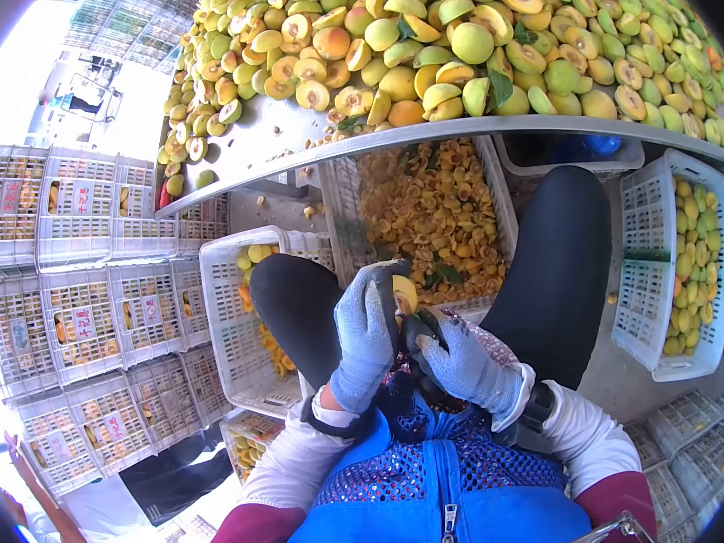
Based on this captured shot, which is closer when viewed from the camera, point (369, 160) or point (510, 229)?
point (510, 229)

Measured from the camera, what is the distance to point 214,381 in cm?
102.8

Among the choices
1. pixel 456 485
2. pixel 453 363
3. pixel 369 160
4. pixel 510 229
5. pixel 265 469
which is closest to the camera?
pixel 456 485

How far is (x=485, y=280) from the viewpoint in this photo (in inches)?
25.16

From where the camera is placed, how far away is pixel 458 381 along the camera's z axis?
24.0 centimetres

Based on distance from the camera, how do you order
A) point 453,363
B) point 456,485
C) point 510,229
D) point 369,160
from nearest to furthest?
point 456,485 → point 453,363 → point 510,229 → point 369,160

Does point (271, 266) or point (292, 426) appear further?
point (271, 266)

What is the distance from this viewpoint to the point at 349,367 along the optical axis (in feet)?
0.911

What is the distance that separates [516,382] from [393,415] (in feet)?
0.464

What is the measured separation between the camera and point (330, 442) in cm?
27.8

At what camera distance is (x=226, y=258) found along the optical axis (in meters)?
0.867

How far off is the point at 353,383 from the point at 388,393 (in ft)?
0.232

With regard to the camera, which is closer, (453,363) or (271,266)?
(453,363)

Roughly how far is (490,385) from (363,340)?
13.6 centimetres

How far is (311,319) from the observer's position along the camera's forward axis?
0.447 m

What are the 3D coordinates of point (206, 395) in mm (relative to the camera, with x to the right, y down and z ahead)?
(-677, 538, 987)

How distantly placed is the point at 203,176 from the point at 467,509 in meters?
0.718

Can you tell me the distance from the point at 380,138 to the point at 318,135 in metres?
0.143

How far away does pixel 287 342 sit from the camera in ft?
1.456

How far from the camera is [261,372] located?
0.963 m

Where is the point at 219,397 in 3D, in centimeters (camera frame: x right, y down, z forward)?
(-64.3, 56.5, 104.3)

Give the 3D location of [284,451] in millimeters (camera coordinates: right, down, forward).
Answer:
(-97, 222, 283)

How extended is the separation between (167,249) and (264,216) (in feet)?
1.302
